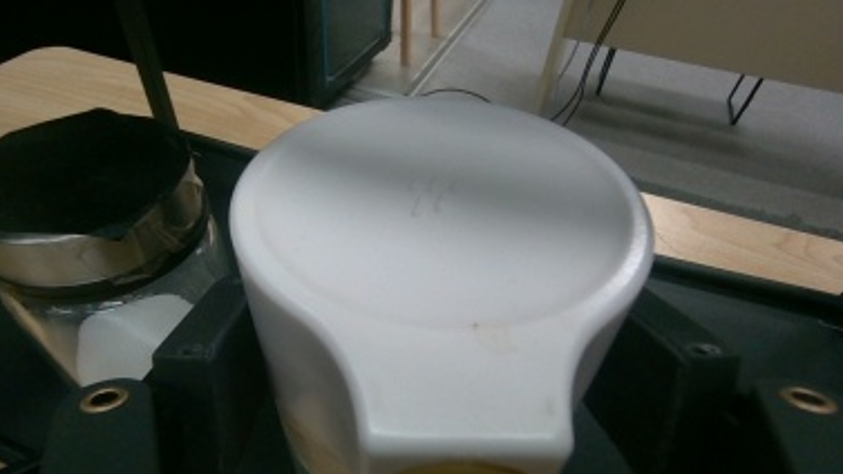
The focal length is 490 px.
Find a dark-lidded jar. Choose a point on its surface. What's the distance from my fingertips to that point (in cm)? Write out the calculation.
Where the fingertips would meet: at (417, 305), depth ≈ 11.2 cm
Dark-lidded jar: at (74, 204), depth ≈ 10.8 cm
Ahead = object depth − fingertip depth = 10.8 − 11.2 = -0.4 cm
Right of the fingertips ≈ -7.7 cm
Down from the fingertips ≈ -2.3 cm
Total distance = √(ahead² + right² + down²) = √((-0.4)² + (-7.7)² + (-2.3)²) = 8.0 cm
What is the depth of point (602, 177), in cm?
6.2
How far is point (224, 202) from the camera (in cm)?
27.2
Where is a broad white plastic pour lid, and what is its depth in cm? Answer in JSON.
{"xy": [443, 238], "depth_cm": 5.4}
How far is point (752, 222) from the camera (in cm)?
29.5
